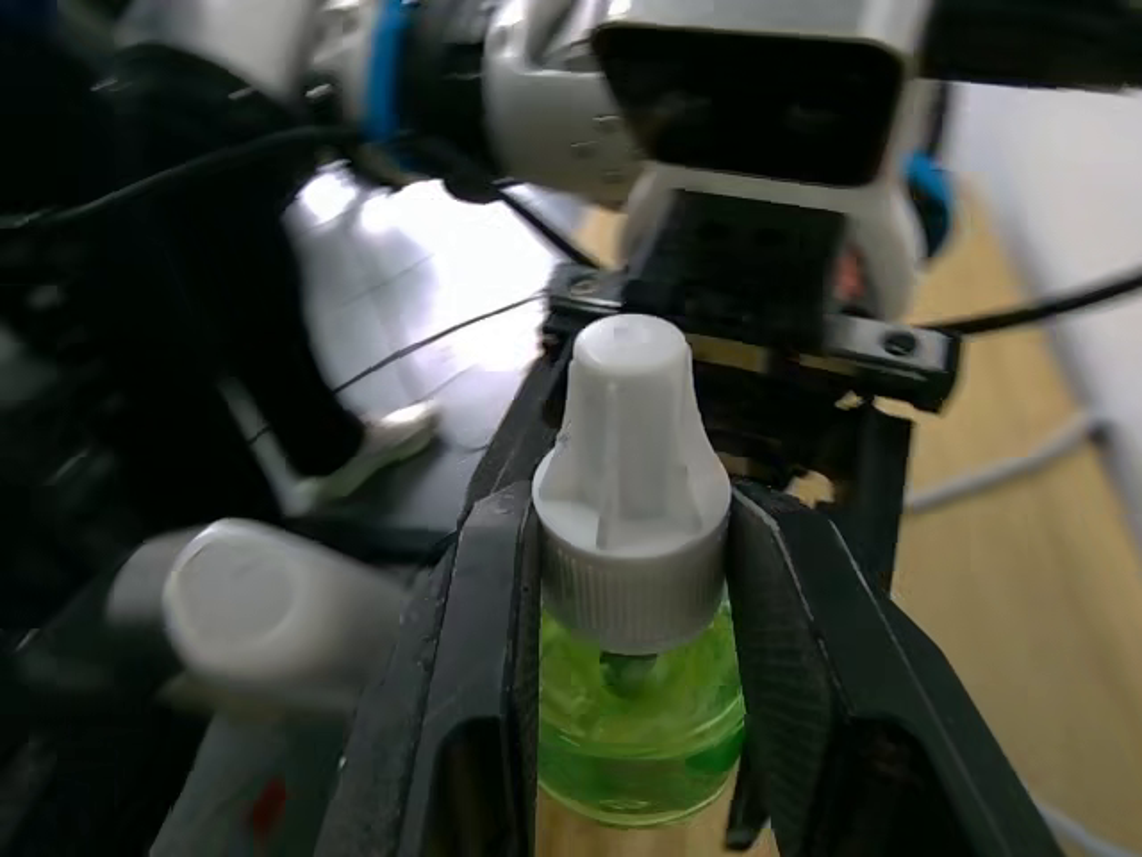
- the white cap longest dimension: 5 cm
